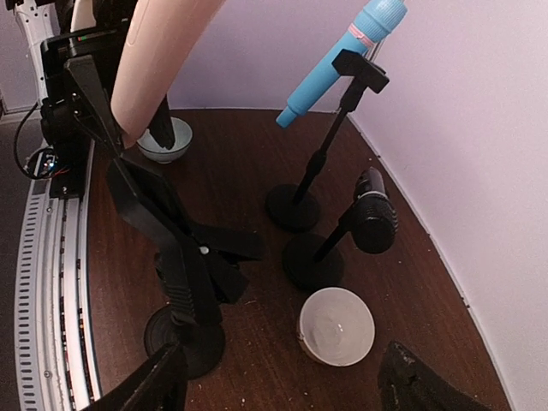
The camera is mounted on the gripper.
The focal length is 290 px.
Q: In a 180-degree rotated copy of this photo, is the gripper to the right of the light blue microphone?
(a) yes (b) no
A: (a)
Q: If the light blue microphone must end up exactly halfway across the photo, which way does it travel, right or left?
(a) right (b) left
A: (b)
